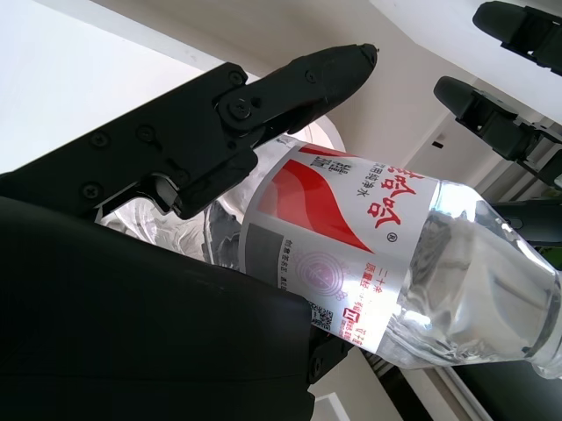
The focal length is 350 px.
Query: Kindly provide the distance between the spot at (545, 30) and the spot at (123, 159). (in inches) No need to be exact.
Result: 11 inches
Query: Work out how far the spot at (479, 122) is from the spot at (44, 164). (in inches) No need to be exact.
Result: 11 inches
Query: how far away is the spot at (118, 155) from the camera in this shot
(in inches) No need to be exact.
Result: 3 inches
Query: How far apart are the spot at (70, 189) and the spot at (518, 38) in real space, point to point? (in inches) No need to be exact.
Result: 11 inches
Query: Estimate depth: the spot at (479, 122). (in inches) No need to be exact.
Result: 11 inches
Query: Let me know whether the spot at (518, 38) is farther from the camera than 6 inches. Return a boolean.
Result: True
